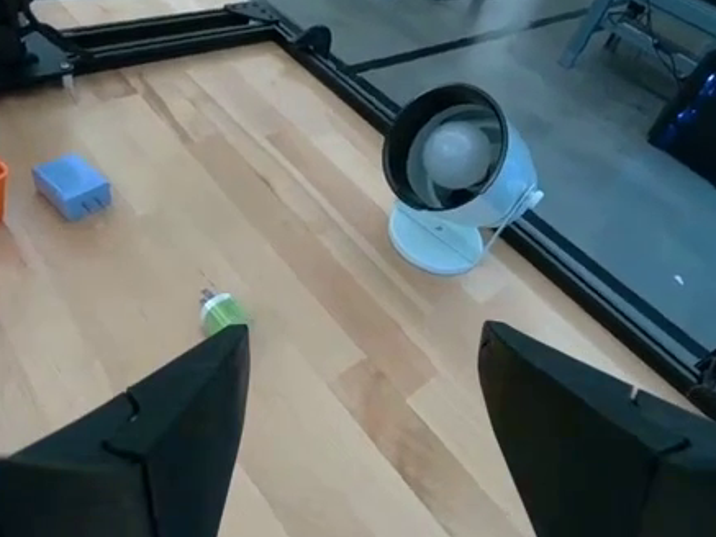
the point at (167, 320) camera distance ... 438 mm
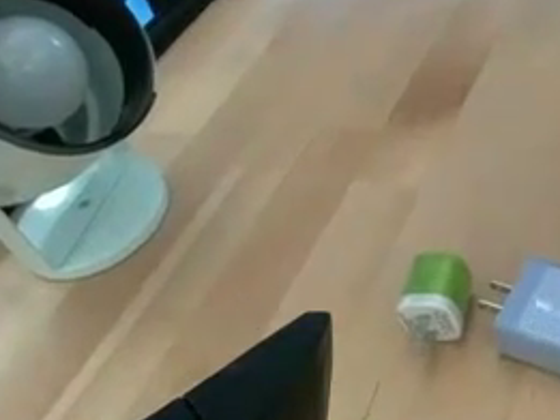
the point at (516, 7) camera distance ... 528 mm
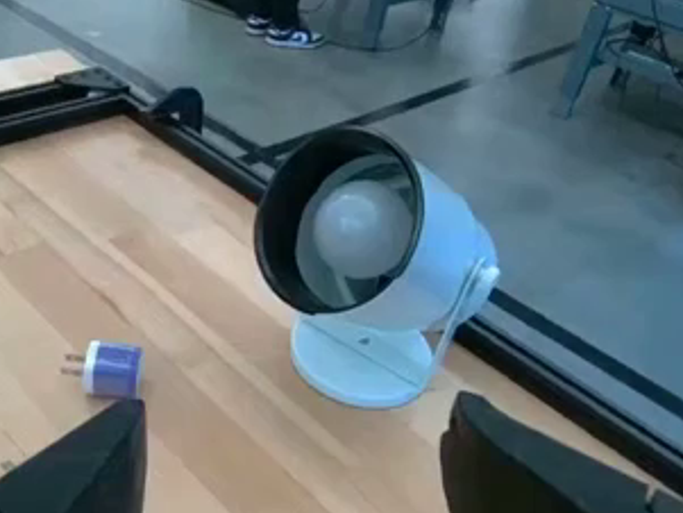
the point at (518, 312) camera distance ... 2118 mm
